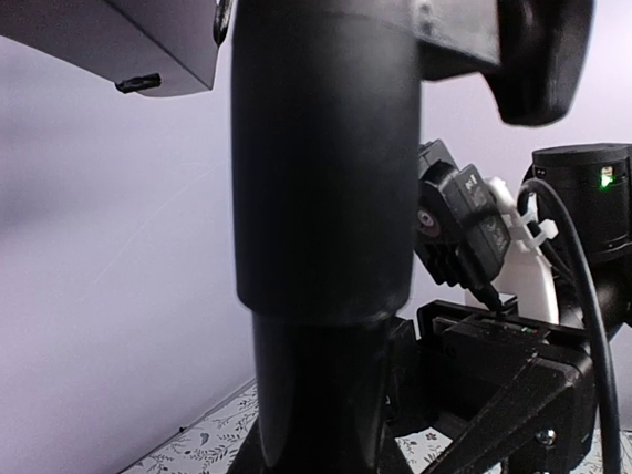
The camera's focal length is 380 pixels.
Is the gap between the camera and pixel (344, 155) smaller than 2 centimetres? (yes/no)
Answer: No.
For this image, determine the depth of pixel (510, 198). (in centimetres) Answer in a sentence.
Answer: The range from the camera to pixel (510, 198) is 12.7 centimetres.
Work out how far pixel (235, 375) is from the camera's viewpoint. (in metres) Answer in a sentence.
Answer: Pixel (235, 375) sits 0.619 metres from the camera.
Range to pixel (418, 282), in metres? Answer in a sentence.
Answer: Pixel (418, 282) is at a depth of 0.614 metres.
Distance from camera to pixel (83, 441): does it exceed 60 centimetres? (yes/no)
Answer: No.
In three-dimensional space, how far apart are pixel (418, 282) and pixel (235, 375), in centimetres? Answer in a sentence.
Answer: The real-world distance between pixel (418, 282) and pixel (235, 375) is approximately 35.4 centimetres.
